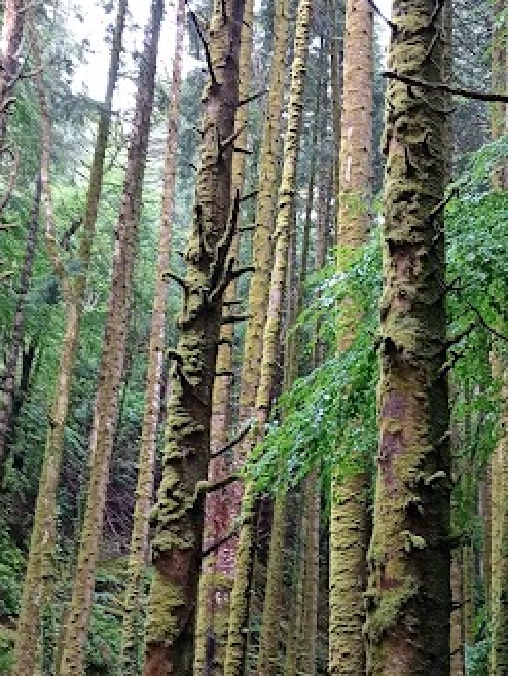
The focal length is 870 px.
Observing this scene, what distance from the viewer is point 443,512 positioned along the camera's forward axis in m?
4.48

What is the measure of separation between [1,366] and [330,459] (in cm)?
1808

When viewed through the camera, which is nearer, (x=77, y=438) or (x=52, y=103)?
(x=52, y=103)

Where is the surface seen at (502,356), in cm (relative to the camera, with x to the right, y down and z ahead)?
(243, 18, 841)

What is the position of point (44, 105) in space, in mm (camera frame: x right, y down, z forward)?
(-3438, -3809, 14763)

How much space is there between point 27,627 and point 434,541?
1059 cm

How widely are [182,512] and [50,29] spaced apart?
18042 millimetres

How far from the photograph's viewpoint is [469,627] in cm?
2069

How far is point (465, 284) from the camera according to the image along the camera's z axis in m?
7.20

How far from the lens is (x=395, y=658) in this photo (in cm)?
417

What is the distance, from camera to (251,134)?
20.2 meters

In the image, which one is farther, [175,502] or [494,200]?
[494,200]

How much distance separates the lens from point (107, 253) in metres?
27.7

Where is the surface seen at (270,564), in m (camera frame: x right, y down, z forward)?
(0.30, 4.05, 15.41)

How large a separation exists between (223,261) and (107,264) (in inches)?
859

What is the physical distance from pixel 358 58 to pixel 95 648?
14760 mm

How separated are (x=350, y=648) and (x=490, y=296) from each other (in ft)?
11.8

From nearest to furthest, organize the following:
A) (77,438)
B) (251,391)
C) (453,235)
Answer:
(453,235)
(251,391)
(77,438)

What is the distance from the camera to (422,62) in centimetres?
520

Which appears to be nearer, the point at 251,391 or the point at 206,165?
the point at 206,165

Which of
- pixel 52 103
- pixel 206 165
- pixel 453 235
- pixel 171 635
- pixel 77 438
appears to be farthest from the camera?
pixel 77 438

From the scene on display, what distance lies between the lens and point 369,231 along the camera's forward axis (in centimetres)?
968

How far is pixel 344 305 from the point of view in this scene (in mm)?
8285
